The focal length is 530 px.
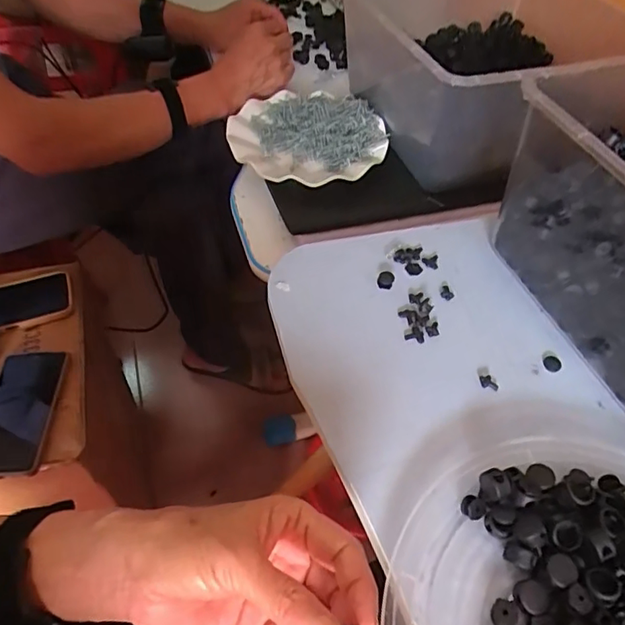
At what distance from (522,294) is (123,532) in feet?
1.119

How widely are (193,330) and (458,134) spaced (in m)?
0.835

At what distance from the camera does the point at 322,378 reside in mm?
370

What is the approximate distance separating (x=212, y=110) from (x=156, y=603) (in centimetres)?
64.6

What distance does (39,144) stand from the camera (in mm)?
570

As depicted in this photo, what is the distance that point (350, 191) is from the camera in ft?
1.870

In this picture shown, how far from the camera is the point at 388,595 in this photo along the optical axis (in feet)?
0.921

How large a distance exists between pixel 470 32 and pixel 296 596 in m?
0.769

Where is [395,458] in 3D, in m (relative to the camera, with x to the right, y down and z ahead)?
(0.053, 0.094, 0.340)

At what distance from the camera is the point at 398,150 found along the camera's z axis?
0.611 metres

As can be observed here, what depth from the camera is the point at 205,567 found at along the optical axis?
229 mm

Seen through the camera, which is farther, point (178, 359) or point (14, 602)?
point (178, 359)

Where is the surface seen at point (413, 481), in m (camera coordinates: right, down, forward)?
(0.062, 0.105, 0.325)

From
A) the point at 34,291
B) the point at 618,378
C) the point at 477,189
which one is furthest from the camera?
the point at 34,291

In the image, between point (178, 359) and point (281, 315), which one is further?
point (178, 359)

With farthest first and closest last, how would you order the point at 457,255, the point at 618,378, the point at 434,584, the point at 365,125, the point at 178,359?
1. the point at 178,359
2. the point at 365,125
3. the point at 457,255
4. the point at 618,378
5. the point at 434,584

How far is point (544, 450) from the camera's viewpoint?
33.8cm

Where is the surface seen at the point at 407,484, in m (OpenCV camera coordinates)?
(0.058, 0.106, 0.325)

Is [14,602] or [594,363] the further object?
[594,363]

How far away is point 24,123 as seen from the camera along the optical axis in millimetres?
546

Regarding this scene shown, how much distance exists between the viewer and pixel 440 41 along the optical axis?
75.3 cm

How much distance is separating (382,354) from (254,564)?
7.51 inches

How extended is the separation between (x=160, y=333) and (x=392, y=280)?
0.818 m
